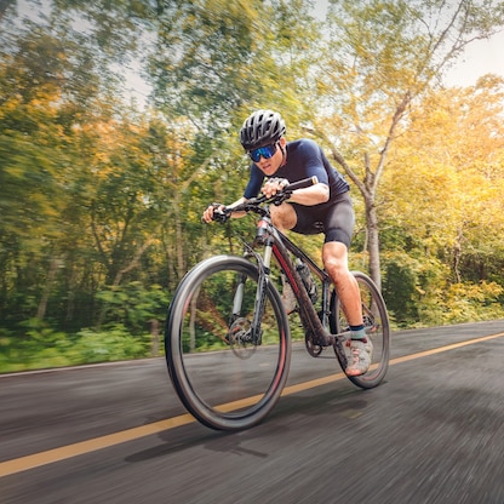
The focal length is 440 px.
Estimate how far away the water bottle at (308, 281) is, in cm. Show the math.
Edges: (297, 258), (317, 300)
Actual span ≈ 33.8 cm
Apparent span = sqrt((317 - 297)^2 + (300 - 258)^2) = 47 px
Distance = focal length * actual span / apparent span = 440 * 33.8 / 47 = 316.4 cm
